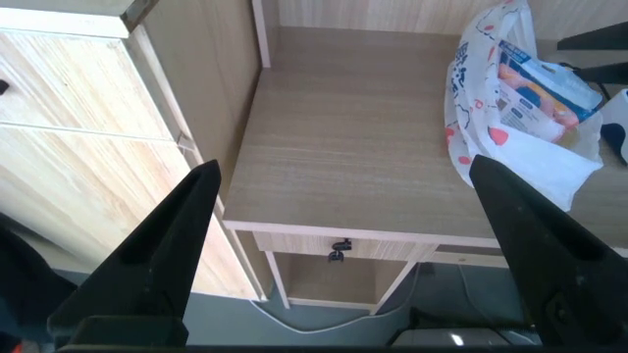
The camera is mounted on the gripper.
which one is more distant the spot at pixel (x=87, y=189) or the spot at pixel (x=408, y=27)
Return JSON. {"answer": "spot at pixel (x=408, y=27)"}
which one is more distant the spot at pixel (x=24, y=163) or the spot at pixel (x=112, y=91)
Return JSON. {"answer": "spot at pixel (x=24, y=163)"}
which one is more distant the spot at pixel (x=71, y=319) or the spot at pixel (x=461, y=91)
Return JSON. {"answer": "spot at pixel (x=461, y=91)"}
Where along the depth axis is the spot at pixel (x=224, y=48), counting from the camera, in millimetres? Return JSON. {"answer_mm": 452}
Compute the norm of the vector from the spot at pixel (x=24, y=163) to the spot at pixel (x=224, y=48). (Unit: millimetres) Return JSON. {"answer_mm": 332}
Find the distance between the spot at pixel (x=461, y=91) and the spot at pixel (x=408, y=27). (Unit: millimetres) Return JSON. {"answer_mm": 267}
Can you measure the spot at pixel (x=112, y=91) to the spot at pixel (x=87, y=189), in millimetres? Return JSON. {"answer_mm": 265}
